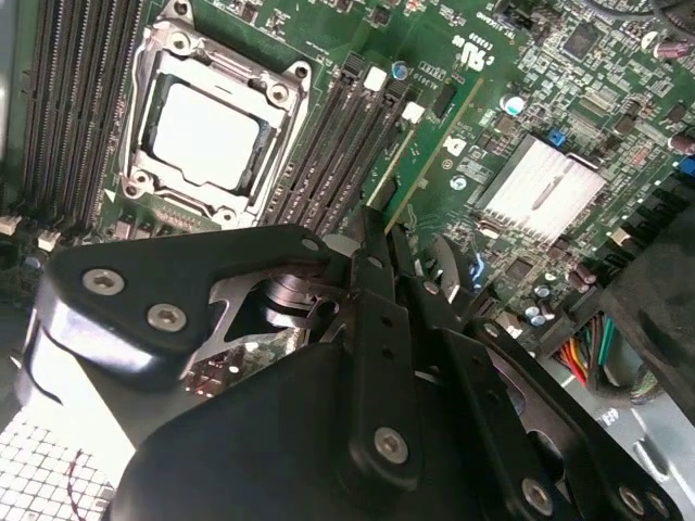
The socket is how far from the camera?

Estimated at 0.203 meters.

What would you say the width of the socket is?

It's about 0.075 meters across.

